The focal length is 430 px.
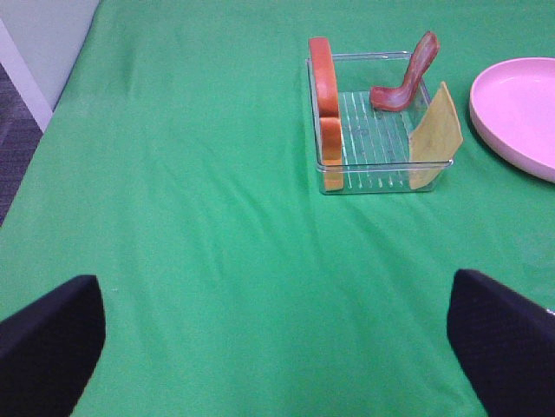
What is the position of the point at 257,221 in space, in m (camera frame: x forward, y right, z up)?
(0.436, -0.018, -0.032)

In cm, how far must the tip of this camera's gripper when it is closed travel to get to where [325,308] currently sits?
26.8

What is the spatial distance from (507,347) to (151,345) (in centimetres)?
32.0

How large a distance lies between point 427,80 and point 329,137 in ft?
0.815

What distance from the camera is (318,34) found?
0.656 meters

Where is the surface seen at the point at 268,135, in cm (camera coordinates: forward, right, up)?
(51.8, -0.9, 6.6)

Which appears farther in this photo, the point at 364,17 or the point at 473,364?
the point at 364,17

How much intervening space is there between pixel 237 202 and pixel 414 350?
21.8 centimetres

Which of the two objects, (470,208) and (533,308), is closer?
(533,308)

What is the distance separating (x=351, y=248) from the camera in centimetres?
41.3

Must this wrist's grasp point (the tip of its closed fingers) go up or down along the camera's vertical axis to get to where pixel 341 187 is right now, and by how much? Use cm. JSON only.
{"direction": "up", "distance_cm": 3.4}

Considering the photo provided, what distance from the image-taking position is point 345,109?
0.543 metres

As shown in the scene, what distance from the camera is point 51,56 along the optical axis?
566 millimetres

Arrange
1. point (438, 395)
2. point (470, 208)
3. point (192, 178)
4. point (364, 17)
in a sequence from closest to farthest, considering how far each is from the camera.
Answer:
point (438, 395) < point (470, 208) < point (192, 178) < point (364, 17)

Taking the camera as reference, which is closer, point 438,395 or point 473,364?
point 473,364

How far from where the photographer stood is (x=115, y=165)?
492 millimetres

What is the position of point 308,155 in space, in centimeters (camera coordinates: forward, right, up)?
(49.4, 3.8, 3.9)

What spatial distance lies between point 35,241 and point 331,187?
30.1 centimetres

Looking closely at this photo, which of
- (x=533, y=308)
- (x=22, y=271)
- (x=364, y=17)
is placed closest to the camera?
(x=533, y=308)

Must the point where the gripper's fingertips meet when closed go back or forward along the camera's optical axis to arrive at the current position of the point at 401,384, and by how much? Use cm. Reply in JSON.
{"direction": "forward", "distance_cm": 21.4}

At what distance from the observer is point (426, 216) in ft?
1.427

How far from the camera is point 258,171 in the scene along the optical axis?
1.576 feet

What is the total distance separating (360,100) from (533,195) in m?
0.226

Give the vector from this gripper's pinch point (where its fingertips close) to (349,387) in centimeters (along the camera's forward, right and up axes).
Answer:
(21.3, 5.7, -12.2)

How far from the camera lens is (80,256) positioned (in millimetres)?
415

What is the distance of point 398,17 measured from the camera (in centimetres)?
68.0

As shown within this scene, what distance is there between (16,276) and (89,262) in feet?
0.218
